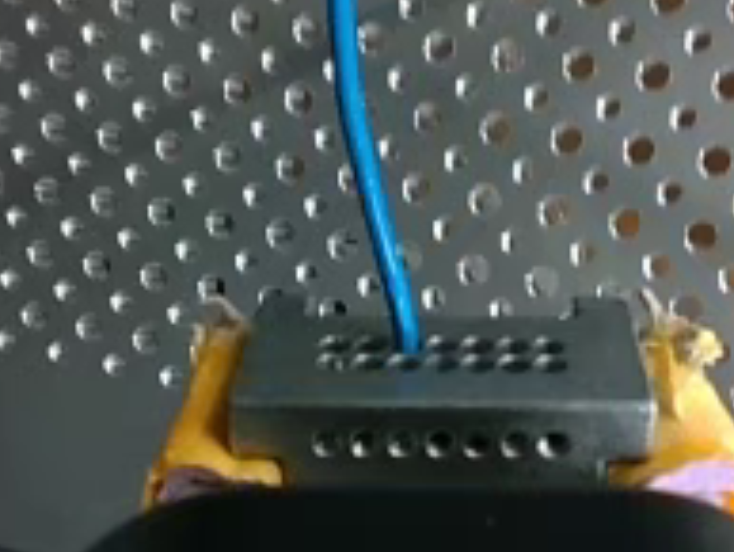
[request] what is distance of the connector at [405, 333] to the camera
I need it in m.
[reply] 0.124 meters
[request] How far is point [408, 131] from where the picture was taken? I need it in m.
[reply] 0.324 meters
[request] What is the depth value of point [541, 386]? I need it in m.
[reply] 0.117 meters
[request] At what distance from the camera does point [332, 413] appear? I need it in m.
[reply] 0.116 meters
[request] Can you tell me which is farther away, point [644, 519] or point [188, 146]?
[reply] point [188, 146]
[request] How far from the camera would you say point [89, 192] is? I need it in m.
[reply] 0.360 meters
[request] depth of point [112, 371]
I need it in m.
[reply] 0.364 meters
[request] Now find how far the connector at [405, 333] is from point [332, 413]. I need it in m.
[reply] 0.014 meters
